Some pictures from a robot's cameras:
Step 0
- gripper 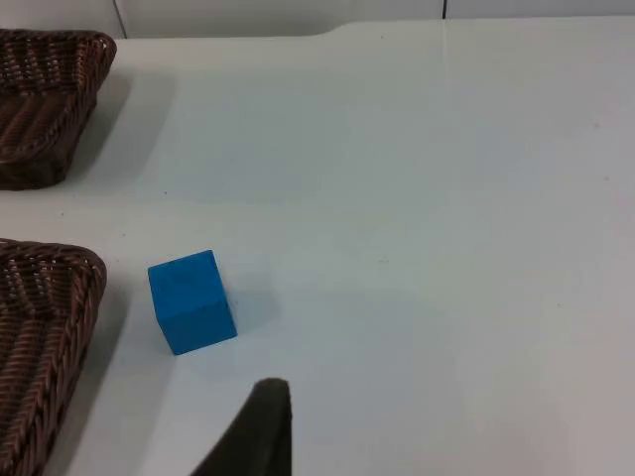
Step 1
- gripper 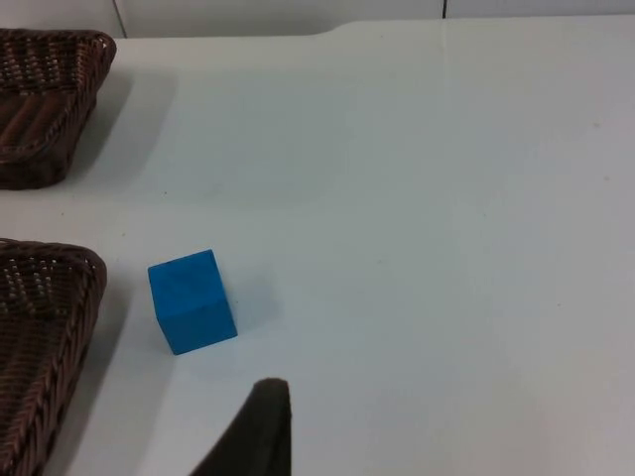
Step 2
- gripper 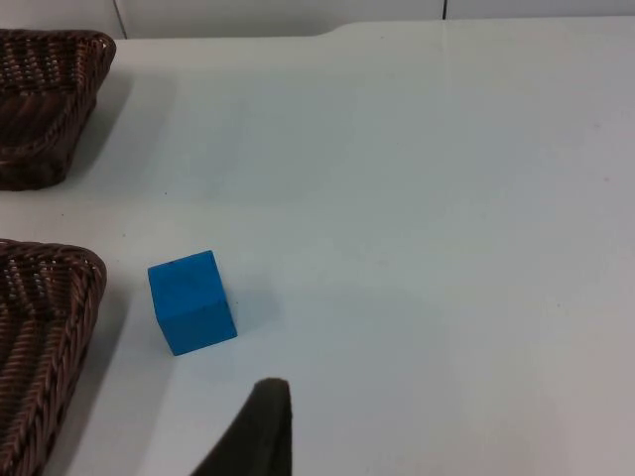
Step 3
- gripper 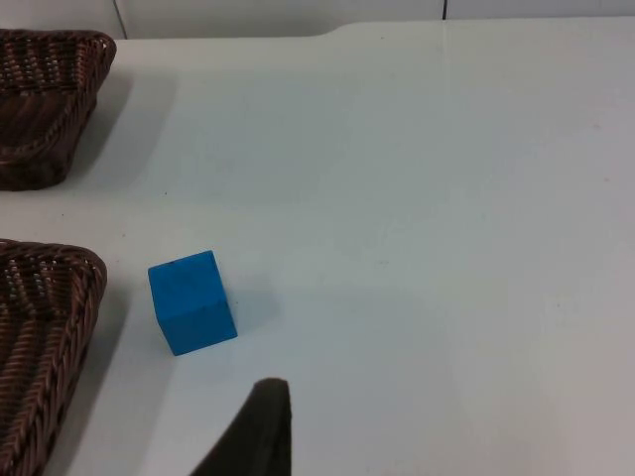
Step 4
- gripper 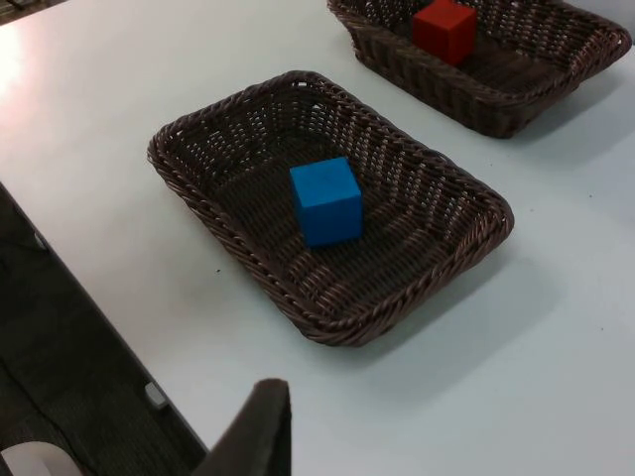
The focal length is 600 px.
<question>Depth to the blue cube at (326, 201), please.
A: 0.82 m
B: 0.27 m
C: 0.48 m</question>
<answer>C</answer>
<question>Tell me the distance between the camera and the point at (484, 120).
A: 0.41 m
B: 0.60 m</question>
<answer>B</answer>
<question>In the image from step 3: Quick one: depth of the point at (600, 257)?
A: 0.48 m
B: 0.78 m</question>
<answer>A</answer>
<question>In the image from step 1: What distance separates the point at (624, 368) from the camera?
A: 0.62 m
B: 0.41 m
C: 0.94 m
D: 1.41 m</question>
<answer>B</answer>
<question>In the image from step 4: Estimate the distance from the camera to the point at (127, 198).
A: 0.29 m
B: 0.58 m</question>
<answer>B</answer>
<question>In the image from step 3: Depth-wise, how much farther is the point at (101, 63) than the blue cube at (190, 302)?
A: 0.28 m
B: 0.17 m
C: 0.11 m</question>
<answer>B</answer>
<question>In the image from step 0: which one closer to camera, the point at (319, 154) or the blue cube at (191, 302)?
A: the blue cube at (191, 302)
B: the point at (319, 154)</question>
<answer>A</answer>
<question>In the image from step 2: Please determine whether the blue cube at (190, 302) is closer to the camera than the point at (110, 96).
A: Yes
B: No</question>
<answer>A</answer>
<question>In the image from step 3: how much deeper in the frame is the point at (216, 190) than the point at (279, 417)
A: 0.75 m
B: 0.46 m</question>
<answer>B</answer>
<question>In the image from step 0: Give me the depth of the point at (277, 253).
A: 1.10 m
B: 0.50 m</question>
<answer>B</answer>
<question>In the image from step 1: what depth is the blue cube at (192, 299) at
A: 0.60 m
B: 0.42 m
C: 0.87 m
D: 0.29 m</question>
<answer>B</answer>
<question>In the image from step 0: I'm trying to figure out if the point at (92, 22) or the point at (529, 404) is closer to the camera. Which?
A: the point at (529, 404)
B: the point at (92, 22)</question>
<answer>A</answer>
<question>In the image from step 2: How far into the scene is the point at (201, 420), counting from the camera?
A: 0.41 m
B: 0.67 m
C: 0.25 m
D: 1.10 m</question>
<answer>A</answer>
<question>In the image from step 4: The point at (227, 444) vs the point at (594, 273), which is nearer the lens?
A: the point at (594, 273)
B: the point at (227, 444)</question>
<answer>B</answer>
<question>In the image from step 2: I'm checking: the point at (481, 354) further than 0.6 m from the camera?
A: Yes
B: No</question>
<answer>B</answer>
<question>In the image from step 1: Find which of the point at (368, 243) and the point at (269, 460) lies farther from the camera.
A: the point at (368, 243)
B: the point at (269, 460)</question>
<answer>A</answer>
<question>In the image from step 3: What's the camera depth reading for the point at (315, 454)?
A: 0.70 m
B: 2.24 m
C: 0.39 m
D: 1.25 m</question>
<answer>C</answer>
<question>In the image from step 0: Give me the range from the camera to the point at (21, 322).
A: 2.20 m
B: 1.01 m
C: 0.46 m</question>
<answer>C</answer>
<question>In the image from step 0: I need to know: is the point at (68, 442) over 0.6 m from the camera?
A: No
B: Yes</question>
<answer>A</answer>
